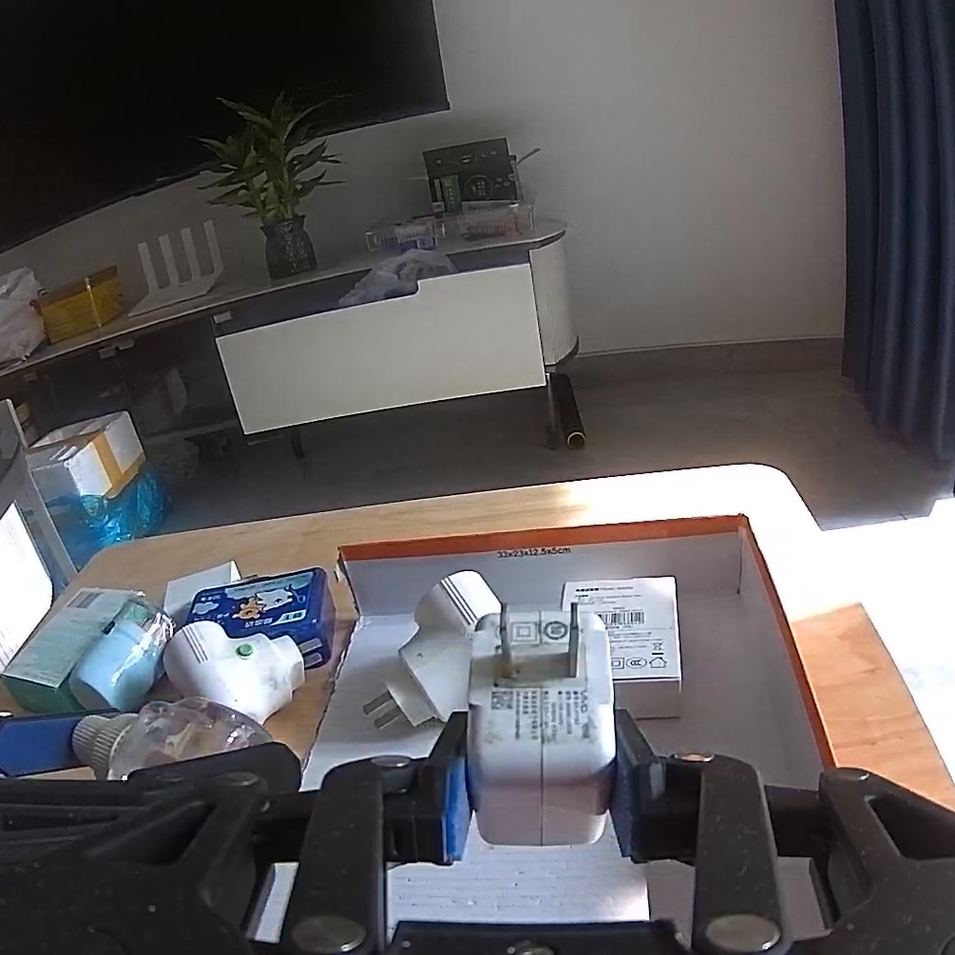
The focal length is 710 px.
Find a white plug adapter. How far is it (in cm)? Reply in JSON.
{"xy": [543, 688], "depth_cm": 11.6}
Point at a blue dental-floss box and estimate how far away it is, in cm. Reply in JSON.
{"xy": [295, 606], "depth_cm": 37.5}
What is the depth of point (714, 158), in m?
1.359
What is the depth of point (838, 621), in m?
0.352
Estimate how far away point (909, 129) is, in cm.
97.1
